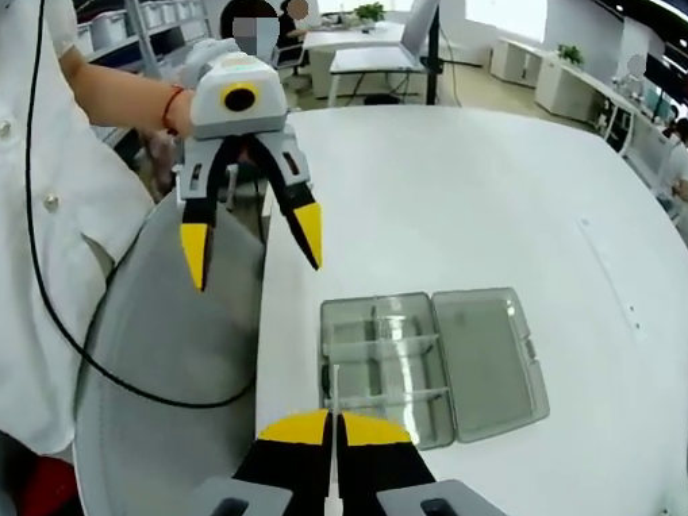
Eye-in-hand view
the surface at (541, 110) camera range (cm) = 262.9
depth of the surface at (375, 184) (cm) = 47.7
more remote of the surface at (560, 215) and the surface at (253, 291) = surface at (560, 215)
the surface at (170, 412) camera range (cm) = 19.1
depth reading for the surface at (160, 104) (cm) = 23.0
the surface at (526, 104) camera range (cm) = 268.0
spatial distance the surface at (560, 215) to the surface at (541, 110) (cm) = 355.5
